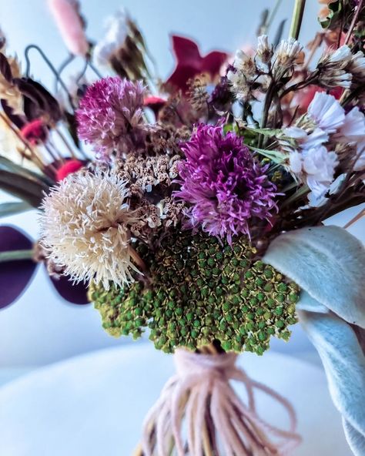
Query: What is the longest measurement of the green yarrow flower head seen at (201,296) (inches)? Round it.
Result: approximately 3 inches
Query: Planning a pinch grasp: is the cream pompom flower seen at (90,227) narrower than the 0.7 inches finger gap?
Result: no
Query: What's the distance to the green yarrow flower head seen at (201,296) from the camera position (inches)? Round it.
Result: approximately 10 inches
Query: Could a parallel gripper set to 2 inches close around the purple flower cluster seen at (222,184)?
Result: yes
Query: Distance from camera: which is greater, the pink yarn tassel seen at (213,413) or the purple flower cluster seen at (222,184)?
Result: the pink yarn tassel
